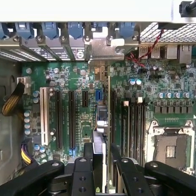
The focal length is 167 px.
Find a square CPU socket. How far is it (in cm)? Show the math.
Pixel: (170, 147)
Endpoints: (154, 150), (185, 151)
Apparent size = sqrt((185 - 154)**2 + (151 - 150)**2) = 31 px
True size ~ 5.0 cm
Distance from the camera = focal length * true size / apparent size = 167 * 5.0 / 31 = 26.9 cm
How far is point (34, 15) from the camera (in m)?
0.10
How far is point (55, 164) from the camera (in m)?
0.10
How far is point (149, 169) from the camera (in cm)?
9.7
